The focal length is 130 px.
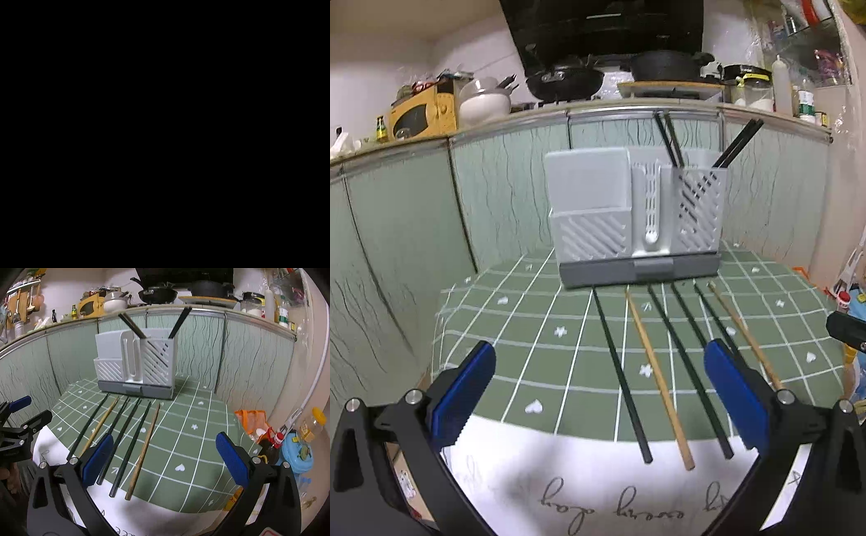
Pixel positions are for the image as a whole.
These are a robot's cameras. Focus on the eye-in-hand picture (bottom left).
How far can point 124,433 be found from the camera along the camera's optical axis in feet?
0.804

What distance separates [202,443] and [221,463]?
0.187ft

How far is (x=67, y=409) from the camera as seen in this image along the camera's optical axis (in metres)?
0.299

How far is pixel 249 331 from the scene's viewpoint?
456mm

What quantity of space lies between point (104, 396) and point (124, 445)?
19.5cm

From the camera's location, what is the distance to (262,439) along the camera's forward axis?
16.37 inches

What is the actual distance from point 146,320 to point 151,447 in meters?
0.715

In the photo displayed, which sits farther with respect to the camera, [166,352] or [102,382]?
[102,382]

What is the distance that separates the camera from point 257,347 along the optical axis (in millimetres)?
477

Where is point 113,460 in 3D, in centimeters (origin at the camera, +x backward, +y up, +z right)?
(-19.1, -10.7, -8.7)

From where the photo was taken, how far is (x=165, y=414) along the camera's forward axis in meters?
0.297

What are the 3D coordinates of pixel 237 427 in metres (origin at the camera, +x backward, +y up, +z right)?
(-0.249, -0.062, 0.167)

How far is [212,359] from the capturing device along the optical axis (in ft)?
2.057

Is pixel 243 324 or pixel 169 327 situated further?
pixel 169 327

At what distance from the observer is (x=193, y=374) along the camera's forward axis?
0.721 metres

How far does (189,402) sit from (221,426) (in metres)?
0.118

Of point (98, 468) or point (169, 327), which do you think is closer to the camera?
point (98, 468)
